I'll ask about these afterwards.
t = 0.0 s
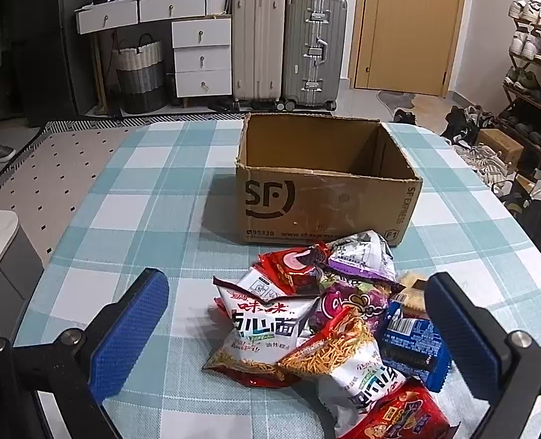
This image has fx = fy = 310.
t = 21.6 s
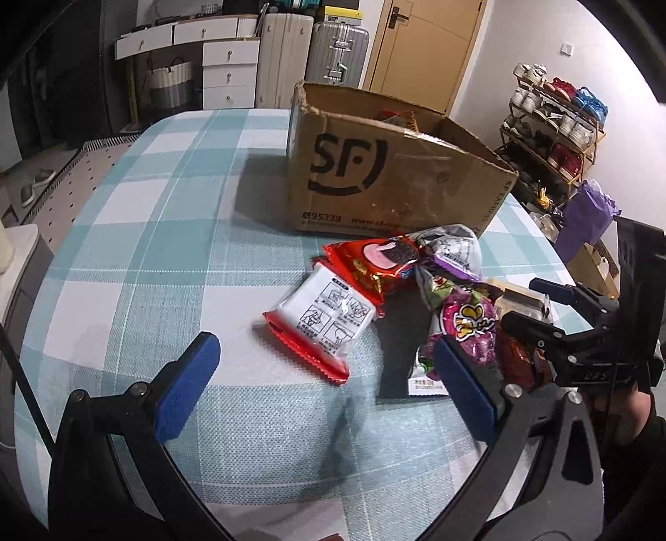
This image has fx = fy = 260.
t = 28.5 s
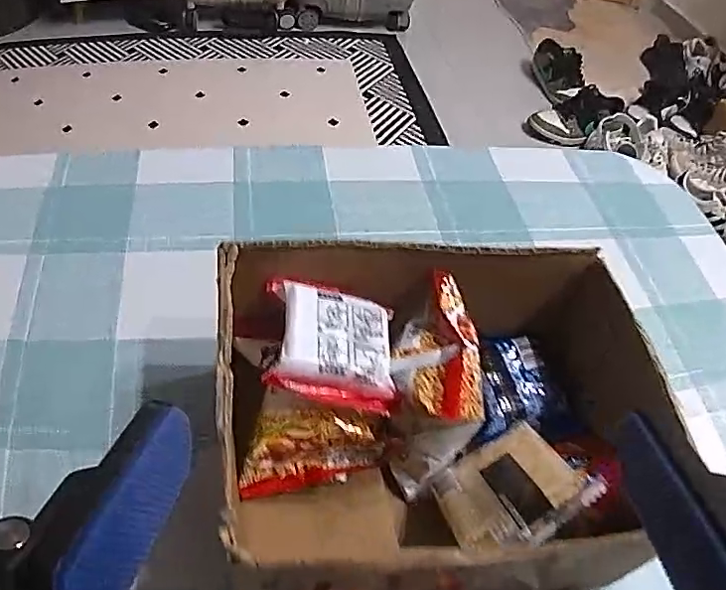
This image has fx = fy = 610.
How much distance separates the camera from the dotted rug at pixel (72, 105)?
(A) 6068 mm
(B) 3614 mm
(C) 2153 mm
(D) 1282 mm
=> D
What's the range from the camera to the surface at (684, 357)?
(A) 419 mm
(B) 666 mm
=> A
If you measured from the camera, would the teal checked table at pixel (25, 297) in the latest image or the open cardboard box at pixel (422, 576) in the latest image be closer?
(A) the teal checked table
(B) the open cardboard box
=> B
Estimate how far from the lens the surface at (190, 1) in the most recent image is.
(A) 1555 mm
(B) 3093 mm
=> A
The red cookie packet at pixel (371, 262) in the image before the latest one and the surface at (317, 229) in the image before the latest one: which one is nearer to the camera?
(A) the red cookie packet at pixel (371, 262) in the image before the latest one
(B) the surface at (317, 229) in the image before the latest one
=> A
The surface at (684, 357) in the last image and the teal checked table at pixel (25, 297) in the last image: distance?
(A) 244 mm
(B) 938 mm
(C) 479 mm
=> C
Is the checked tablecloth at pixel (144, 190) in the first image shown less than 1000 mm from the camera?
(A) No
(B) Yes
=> B
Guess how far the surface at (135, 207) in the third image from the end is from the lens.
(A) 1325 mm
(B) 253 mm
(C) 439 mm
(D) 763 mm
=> C
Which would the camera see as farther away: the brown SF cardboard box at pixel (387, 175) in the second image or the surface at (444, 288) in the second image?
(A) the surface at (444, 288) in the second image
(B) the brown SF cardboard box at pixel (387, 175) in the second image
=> B
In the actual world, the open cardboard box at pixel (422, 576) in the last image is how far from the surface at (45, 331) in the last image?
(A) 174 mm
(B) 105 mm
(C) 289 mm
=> C
